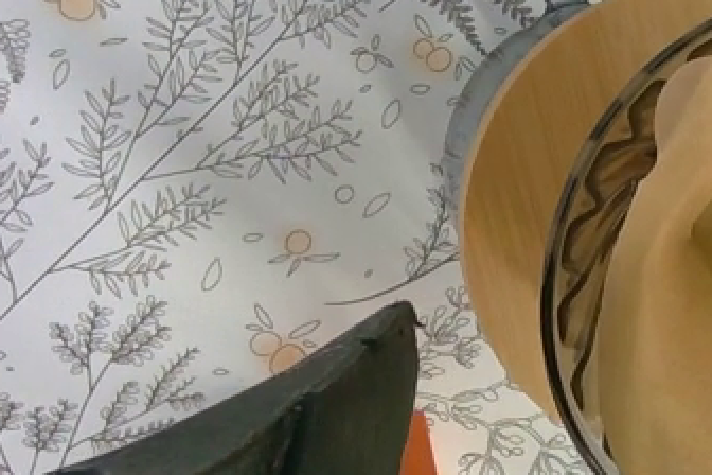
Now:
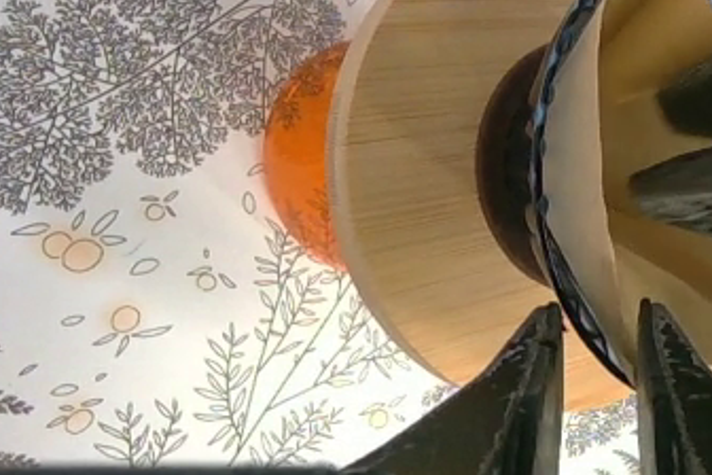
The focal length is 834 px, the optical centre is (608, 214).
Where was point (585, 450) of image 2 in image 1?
out of view
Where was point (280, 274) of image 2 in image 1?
out of view
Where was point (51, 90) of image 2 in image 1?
out of view
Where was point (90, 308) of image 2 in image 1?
out of view
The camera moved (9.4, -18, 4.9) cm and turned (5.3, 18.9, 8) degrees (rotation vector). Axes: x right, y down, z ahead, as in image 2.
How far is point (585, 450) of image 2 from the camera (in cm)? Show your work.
Same point in image 1: out of view, so can't triangulate
Depth by eye ≈ 38.0 cm
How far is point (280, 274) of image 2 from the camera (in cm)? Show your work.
Same point in image 1: out of view, so can't triangulate
Depth by eye ≈ 29.6 cm
